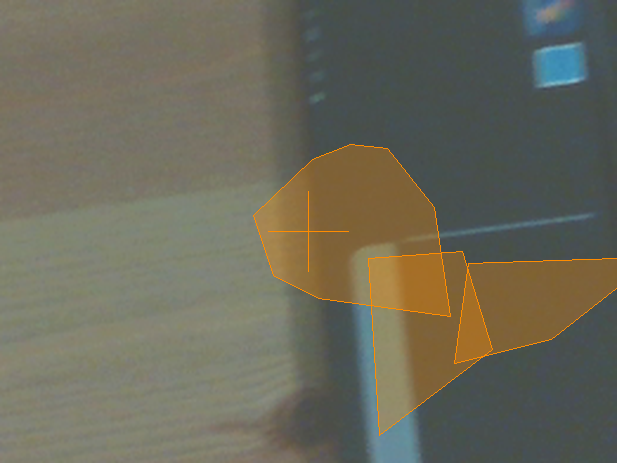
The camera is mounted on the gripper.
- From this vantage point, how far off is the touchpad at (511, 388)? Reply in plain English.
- The touchpad at (511, 388) lies at roughly 37.1 cm from the camera.
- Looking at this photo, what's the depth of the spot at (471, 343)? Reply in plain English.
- The spot at (471, 343) appears at a camera distance of 37.3 cm.
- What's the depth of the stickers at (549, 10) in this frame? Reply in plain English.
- The stickers at (549, 10) has a depth from the camera of 38.6 cm.
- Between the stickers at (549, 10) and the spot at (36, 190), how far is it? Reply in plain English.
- As the crow flies, the spot at (36, 190) to the stickers at (549, 10) is 14.4 cm.
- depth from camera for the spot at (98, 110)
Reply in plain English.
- The range from the camera to the spot at (98, 110) is 39.2 cm.
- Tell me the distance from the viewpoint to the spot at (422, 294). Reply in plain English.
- The depth of the spot at (422, 294) is 37.6 cm.
